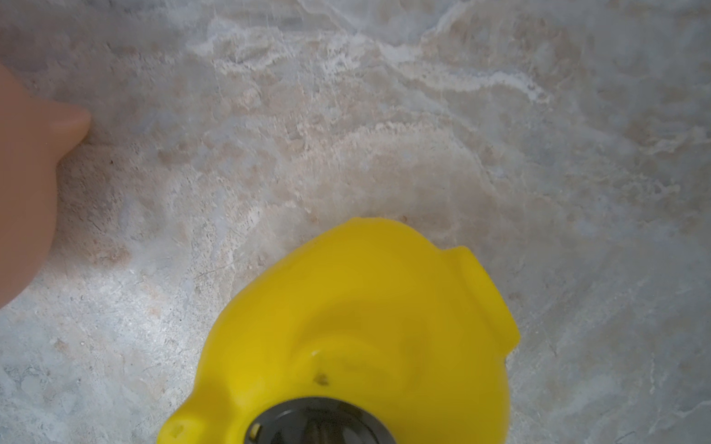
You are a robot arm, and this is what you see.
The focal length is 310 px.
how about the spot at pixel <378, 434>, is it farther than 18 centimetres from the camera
no
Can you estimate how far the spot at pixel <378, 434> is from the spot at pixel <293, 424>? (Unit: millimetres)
roughly 25 millimetres
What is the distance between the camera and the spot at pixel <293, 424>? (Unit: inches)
roughly 3.3 inches
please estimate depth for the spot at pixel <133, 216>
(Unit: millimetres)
roughly 159 millimetres
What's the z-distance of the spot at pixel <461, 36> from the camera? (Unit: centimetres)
roughly 18.2 centimetres
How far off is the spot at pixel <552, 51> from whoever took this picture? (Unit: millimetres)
roughly 190 millimetres
